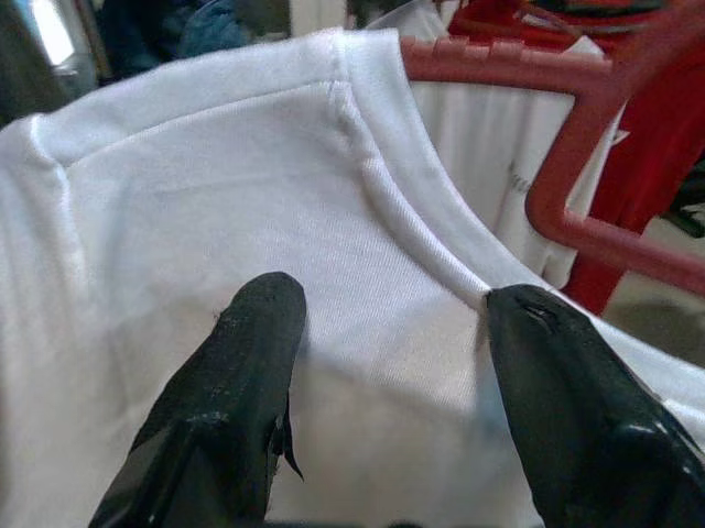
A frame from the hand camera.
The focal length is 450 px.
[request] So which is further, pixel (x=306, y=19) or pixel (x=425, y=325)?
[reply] pixel (x=306, y=19)
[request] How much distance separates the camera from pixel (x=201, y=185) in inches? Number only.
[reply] 4.9
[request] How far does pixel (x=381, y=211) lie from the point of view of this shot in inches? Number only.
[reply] 4.5
